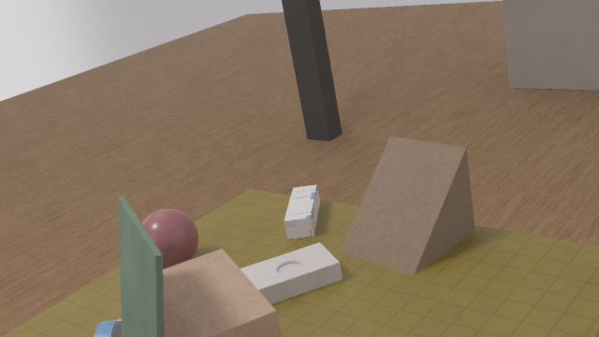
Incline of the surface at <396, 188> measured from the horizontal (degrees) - 42 degrees
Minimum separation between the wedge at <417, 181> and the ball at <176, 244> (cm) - 15.5 cm
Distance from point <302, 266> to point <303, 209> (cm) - 12.6 cm
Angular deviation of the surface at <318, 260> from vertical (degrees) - 90 degrees
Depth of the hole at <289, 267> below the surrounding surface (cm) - 0.3 cm
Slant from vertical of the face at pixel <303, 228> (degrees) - 0 degrees
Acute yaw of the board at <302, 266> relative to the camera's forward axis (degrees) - 74 degrees
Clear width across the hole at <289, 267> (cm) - 2.6 cm
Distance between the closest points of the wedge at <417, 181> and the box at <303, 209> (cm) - 5.1 cm
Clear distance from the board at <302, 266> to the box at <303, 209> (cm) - 5.5 cm
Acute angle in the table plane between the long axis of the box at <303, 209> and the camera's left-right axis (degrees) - 84 degrees
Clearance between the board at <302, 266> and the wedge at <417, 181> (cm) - 2.0 cm
